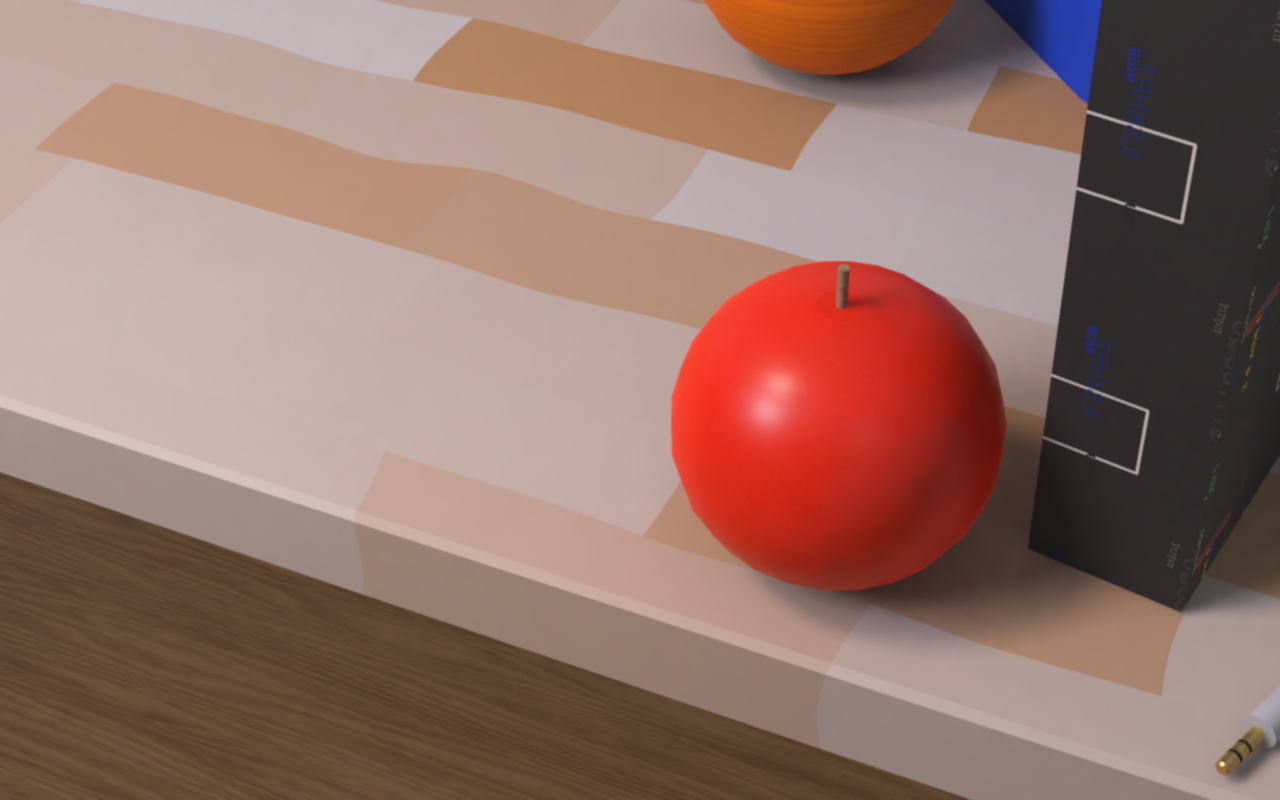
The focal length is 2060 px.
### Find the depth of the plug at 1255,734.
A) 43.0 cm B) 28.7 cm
A

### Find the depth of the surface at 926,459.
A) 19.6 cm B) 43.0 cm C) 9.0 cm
B

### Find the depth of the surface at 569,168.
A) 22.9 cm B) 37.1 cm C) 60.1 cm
C

